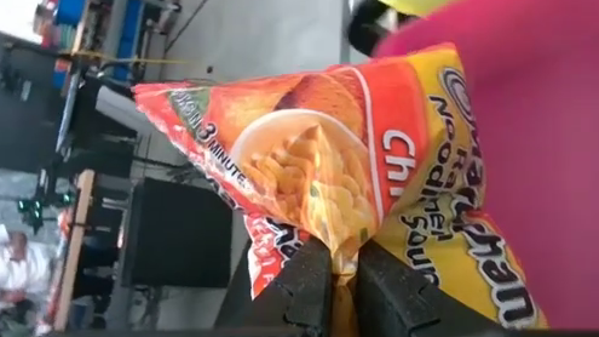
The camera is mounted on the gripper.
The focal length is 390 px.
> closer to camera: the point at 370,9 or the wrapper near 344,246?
The wrapper near 344,246
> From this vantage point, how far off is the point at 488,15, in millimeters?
About 201 millimeters
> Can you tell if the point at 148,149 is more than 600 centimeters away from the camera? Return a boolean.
False
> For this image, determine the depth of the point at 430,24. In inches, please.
About 8.5 inches
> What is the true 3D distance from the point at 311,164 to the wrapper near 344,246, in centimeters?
About 2.2 centimeters
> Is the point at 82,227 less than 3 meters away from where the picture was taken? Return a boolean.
True
